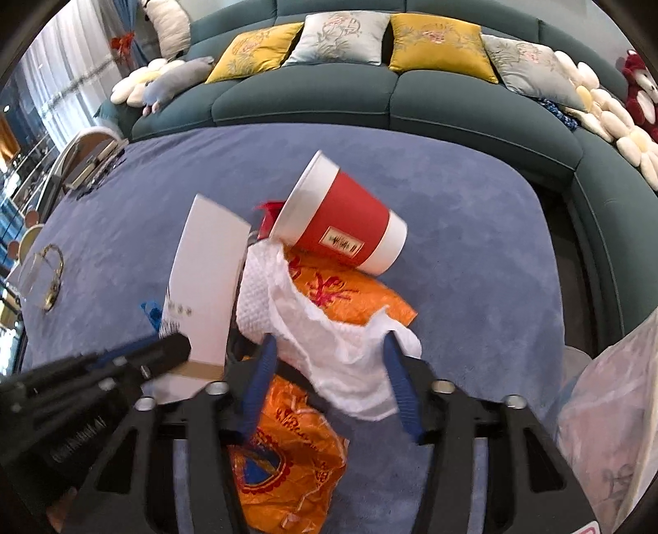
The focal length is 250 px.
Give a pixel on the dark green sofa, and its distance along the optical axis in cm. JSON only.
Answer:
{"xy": [370, 103], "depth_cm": 65.2}

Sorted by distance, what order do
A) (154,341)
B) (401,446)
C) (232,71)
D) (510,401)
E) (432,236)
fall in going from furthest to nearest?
(232,71) > (432,236) > (401,446) > (154,341) > (510,401)

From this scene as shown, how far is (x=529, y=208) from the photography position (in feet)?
0.785

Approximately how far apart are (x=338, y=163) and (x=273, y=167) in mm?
87

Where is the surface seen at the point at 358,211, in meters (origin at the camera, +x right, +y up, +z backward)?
(0.018, 0.042, -0.163)

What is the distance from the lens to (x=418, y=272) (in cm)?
20.8

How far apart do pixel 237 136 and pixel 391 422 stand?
1.534 feet

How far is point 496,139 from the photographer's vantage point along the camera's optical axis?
1.875ft

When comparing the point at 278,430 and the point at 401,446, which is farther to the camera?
the point at 401,446

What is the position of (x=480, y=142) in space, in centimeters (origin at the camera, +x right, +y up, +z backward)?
(46.2, 41.3, -61.1)

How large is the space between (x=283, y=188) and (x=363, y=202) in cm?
15.1

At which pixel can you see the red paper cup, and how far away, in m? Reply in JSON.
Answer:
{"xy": [346, 218], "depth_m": 0.162}

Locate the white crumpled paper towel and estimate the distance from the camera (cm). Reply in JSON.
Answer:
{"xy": [329, 329], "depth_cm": 12.4}

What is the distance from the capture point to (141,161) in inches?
16.42

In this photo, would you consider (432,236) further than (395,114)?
No

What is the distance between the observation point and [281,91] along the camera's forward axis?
711 mm

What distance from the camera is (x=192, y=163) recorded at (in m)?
0.357

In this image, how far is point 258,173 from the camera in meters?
0.308

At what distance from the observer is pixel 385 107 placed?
0.648 m

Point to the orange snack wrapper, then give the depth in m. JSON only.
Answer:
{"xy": [341, 288], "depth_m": 0.178}

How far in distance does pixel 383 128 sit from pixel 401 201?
0.614 metres
